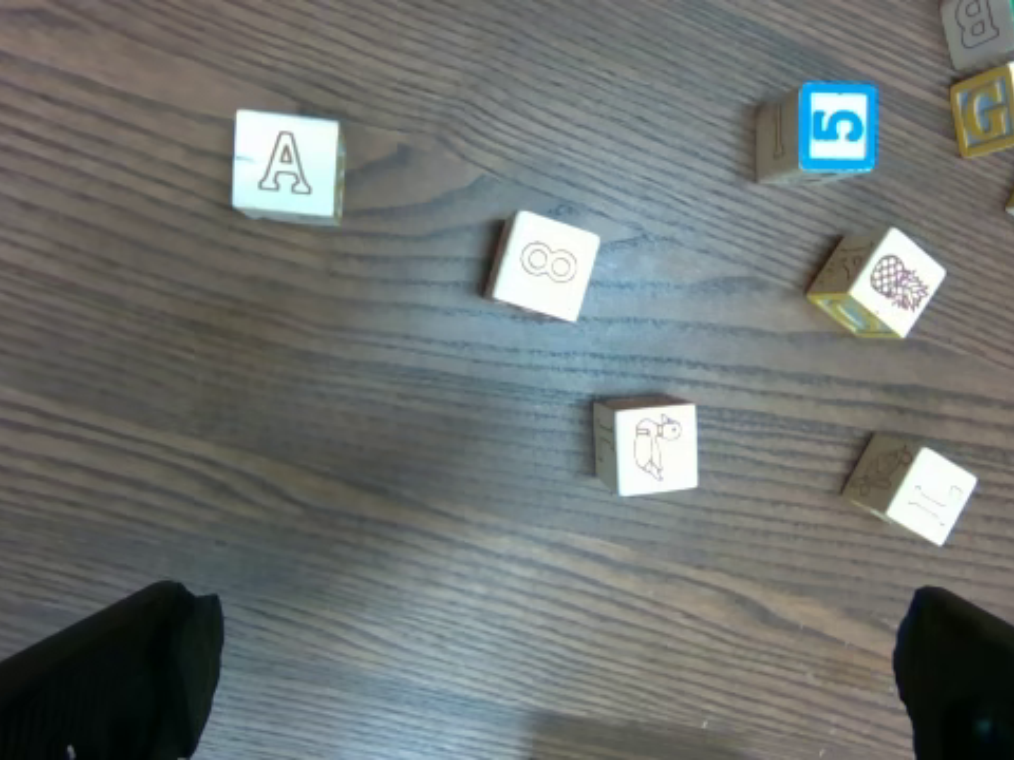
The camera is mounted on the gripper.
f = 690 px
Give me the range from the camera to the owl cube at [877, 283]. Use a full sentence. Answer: Along the camera's viewing axis, the owl cube at [877, 283] is 25.0 centimeters out.
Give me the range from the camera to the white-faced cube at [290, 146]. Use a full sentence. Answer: Along the camera's viewing axis, the white-faced cube at [290, 146] is 20.8 centimeters out.
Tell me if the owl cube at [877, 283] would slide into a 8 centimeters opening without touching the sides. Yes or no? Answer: Yes.
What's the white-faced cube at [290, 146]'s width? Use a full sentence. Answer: Width-wise, the white-faced cube at [290, 146] comes in at 3.2 centimeters.
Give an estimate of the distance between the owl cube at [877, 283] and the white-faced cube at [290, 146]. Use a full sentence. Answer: The direct distance between the owl cube at [877, 283] and the white-faced cube at [290, 146] works out to 20.7 centimeters.
